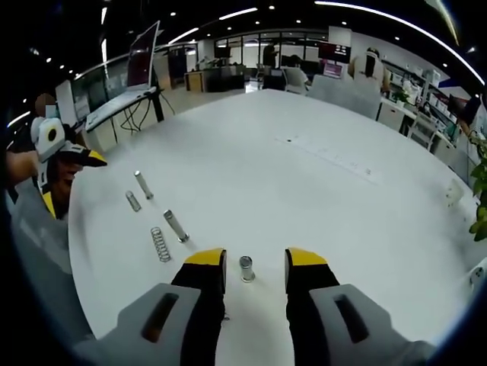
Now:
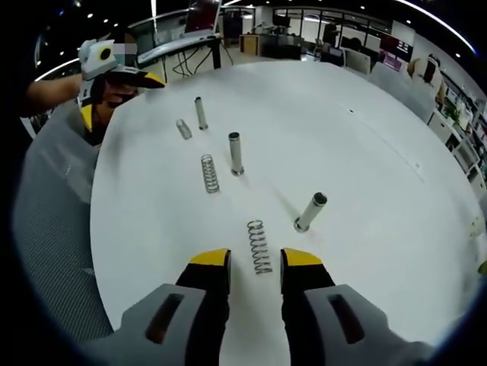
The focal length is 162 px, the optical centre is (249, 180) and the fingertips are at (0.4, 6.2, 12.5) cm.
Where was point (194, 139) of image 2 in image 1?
[143, 210]
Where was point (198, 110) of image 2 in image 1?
[141, 184]
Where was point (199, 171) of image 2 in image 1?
[151, 243]
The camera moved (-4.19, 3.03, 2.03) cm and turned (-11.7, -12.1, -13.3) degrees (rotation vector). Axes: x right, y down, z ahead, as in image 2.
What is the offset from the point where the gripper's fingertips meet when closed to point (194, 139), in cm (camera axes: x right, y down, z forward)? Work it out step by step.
In image 1: (143, 210)
Lens distortion: too large to triangulate
Depth ~ 24.9 cm
Right of the camera ~ -9.0 cm
Down from the camera ~ -6.8 cm
Offset = (right, down, depth) - fingertips = (-9.0, -6.8, 24.9) - (0.4, 6.2, 12.5) = (-9.4, -13.0, 12.4) cm
Between the fingers? no
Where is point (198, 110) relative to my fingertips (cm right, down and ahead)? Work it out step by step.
In image 1: (141, 184)
Lens distortion: too large to triangulate
Depth ~ 23.4 cm
Right of the camera ~ -8.2 cm
Down from the camera ~ -11.2 cm
Offset = (right, down, depth) - fingertips = (-8.2, -11.2, 23.4) - (0.4, 6.2, 12.5) = (-8.6, -17.4, 10.9) cm
Between the fingers? no
